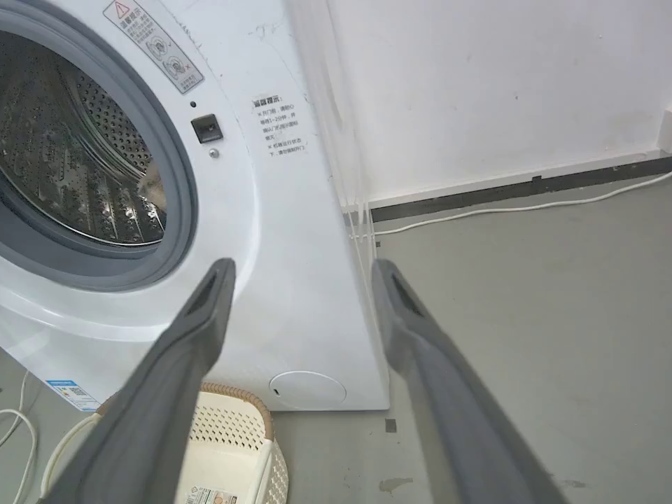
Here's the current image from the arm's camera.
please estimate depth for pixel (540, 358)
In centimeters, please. The depth is 57.7cm.
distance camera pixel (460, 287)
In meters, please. I'd say 0.722m.
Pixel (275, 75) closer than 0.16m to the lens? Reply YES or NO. NO
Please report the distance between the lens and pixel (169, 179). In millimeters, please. Close to 312mm.
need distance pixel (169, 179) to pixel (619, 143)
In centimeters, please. It's about 93.5cm.
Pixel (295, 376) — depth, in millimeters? About 479mm.
